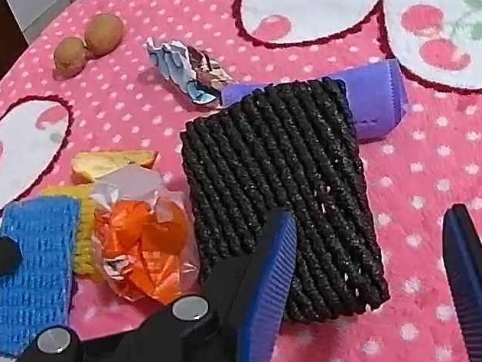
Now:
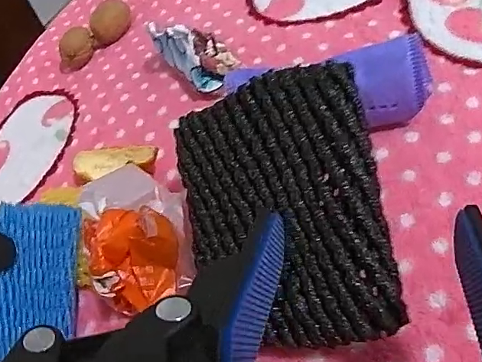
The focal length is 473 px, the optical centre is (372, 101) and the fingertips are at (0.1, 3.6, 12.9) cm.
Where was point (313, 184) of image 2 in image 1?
[309, 180]
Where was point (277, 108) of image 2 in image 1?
[278, 116]
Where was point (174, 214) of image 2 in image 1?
[180, 206]
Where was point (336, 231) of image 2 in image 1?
[329, 219]
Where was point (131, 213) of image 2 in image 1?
[142, 203]
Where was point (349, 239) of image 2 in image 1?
[340, 226]
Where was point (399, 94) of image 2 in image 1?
[379, 111]
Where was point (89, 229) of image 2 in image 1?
[99, 218]
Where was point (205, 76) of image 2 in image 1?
[200, 90]
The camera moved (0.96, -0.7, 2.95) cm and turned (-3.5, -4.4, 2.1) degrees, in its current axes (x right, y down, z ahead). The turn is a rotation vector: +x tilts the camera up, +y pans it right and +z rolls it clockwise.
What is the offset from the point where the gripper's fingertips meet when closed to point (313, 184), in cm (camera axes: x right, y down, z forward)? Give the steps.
Match in image 1: (309, 180)
Lens distortion: small
With the camera's turn undone = (309, 180) rotated by (3.5, 4.4, -2.1) degrees = (348, 152)
Disparity in x = 348 - 313 = 35 px
Pixels from centre = 348 - 372 = -24 px
Depth = (focal length * move right - pixels from centre * move ahead) / disparity = (473 * 0.96 - (-24) * 2.95) / 35 = (454.08 - (-70.8)) / 35 = 524.88 / 35 = 15.0 cm
Right of the camera = (x - centre x) * depth / focal length = (313 - 372) * 15.0 / 473 = -1.9 cm
Down from the camera = (y - centre y) * depth / focal length = (184 - 101) * 15.0 / 473 = 2.6 cm
From the fingertips = (right, down, depth) - fingertips = (-1.9, 2.6, 15.0) - (0.1, 3.6, 12.9) = (-2.0, -1.0, 2.1) cm
Between the fingers? no
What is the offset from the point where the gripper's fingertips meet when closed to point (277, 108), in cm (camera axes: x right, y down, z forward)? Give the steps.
Match in image 1: (278, 116)
Lens distortion: small
With the camera's turn undone = (278, 116) rotated by (3.5, 4.4, -2.1) degrees = (315, 90)
Disparity in x = 315 - 277 = 38 px
Pixels from centre = 315 - 372 = -57 px
Depth = (focal length * move right - pixels from centre * move ahead) / disparity = (473 * 0.96 - (-57) * 2.95) / 38 = (454.08 - (-168.15)) / 38 = 622.23 / 38 = 16.4 cm
Right of the camera = (x - centre x) * depth / focal length = (277 - 372) * 16.4 / 473 = -3.3 cm
Down from the camera = (y - centre y) * depth / focal length = (108 - 101) * 16.4 / 473 = 0.2 cm
From the fingertips = (right, down, depth) - fingertips = (-3.3, 0.2, 16.4) - (0.1, 3.6, 12.9) = (-3.4, -3.4, 3.5) cm
Between the fingers? no
